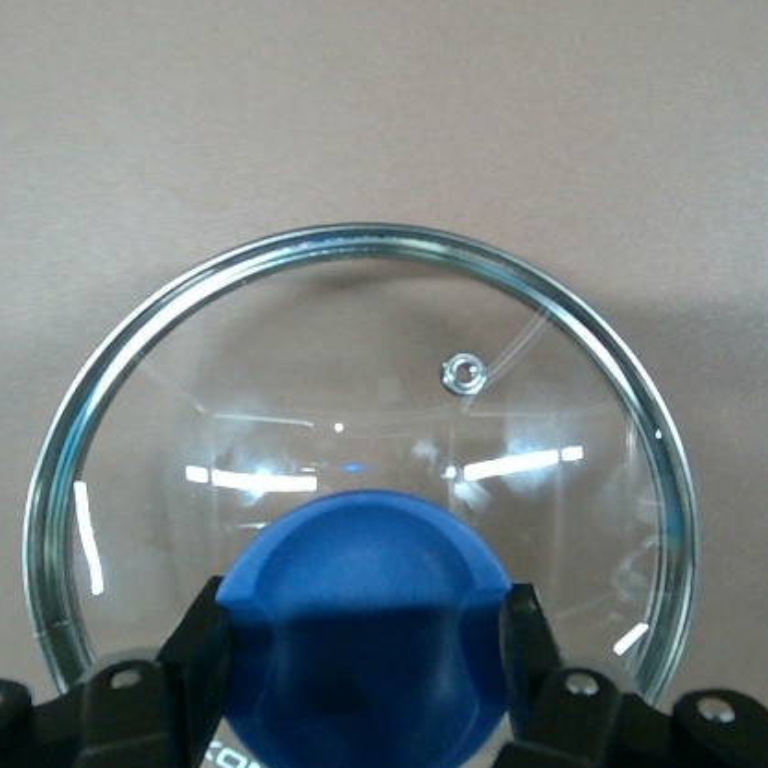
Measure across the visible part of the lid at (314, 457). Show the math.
True size ≈ 17.0 cm
Edges: (41, 452), (685, 466)
Size in pixels = sqrt((685 - 41)^2 + (466 - 452)^2) = 644 px
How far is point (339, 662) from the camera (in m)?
0.142
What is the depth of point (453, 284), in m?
0.224
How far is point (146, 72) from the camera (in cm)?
22.7
